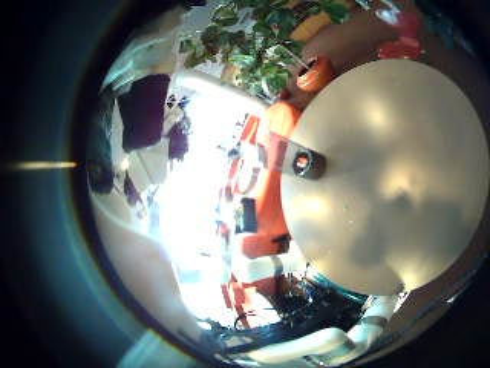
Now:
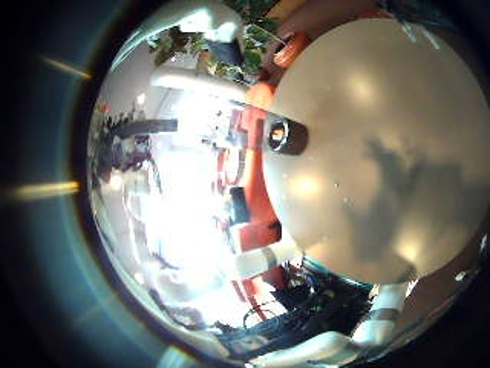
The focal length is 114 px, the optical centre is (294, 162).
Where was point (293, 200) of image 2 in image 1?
[306, 219]
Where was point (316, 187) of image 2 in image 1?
[328, 210]
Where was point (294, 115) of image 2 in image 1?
[315, 146]
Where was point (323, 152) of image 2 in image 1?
[338, 180]
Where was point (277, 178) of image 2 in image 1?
[296, 199]
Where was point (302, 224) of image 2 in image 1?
[312, 240]
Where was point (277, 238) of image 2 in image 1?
[278, 253]
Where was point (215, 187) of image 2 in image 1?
[222, 193]
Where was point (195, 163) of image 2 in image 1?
[208, 166]
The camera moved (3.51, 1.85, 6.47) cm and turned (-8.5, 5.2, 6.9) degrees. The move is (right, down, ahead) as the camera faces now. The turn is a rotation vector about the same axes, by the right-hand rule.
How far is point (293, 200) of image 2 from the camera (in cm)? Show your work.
Match in image 1: (306, 219)
Lens distortion: small
With the camera's turn undone = (306, 219) rotated by (8.5, -5.2, -6.9) degrees = (301, 198)
Disparity in x = 301 - 293 = 8 px, too small to triangulate
Estimated depth ≈ 39.3 cm
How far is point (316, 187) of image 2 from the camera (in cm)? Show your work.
Match in image 1: (328, 210)
Lens distortion: small
With the camera's turn undone = (328, 210) rotated by (8.5, -5.2, -6.9) degrees = (320, 187)
Disparity in x = 320 - 316 = 4 px, too small to triangulate
Estimated depth ≈ 32.5 cm
